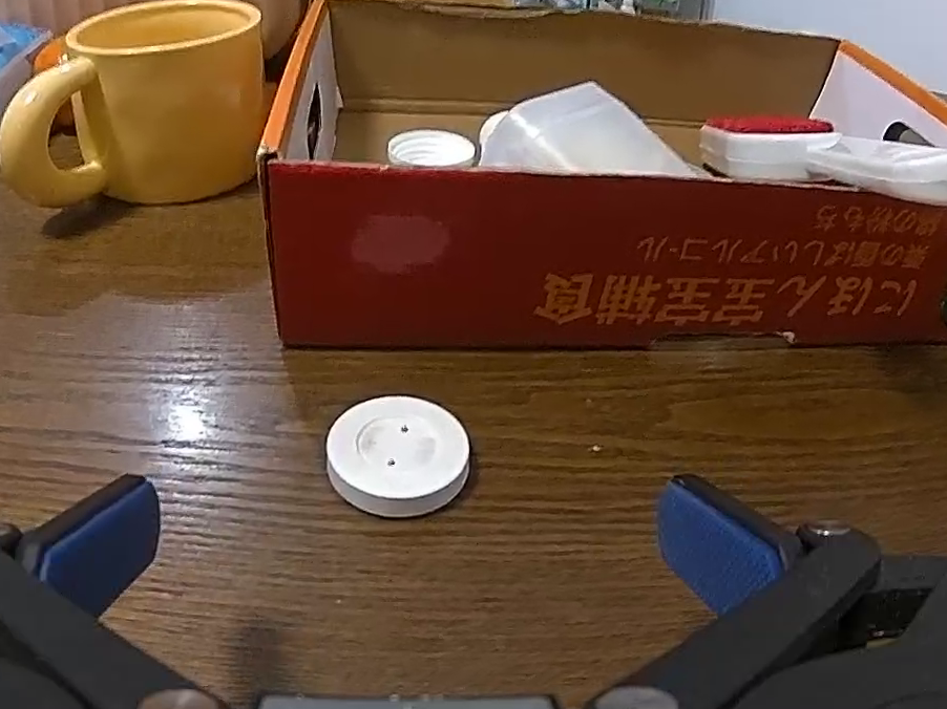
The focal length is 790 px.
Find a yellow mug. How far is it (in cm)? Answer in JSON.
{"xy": [165, 80], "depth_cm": 31.7}
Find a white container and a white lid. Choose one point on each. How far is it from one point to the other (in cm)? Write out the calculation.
White container: pixel (580, 127), depth ≈ 28.1 cm
White lid: pixel (399, 453), depth ≈ 21.6 cm
Difference in the image plane ≈ 12.4 cm
Depth difference = 28.1 - 21.6 = 6.5 cm
Total distance = sqrt(difference in the image plane^2 + depth difference^2) = sqrt(12.4^2 + 6.5^2) = 14.0 cm
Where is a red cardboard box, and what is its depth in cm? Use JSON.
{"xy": [381, 255], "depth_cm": 24.5}
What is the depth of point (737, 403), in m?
0.251
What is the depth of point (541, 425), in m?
0.241
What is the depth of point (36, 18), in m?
0.451
